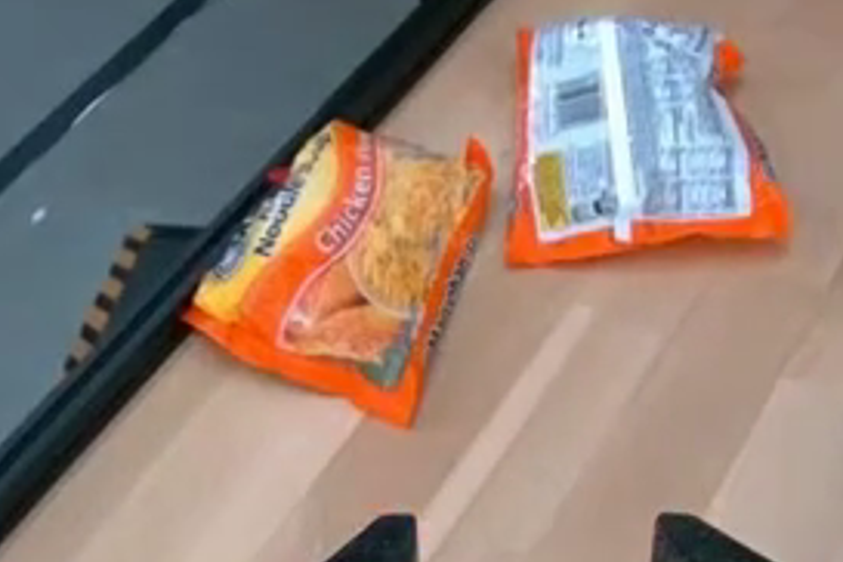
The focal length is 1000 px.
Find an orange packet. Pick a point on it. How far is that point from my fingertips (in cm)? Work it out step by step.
Where the fingertips would meet: pixel (531, 552), depth ≈ 11.0 cm
Orange packet: pixel (322, 304), depth ≈ 42.1 cm
Ahead = object depth - fingertip depth = 42.1 - 11.0 = 31.1 cm
Right of the fingertips ≈ -5.9 cm
Down from the fingertips ≈ -5.0 cm
Straight-line distance = sqrt(ahead^2 + right^2 + down^2) = sqrt(31.1^2 + (-5.9)^2 + (-5.0)^2) = 32.0 cm
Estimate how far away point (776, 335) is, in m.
0.419
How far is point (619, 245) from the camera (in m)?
0.444
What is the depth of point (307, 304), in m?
0.421
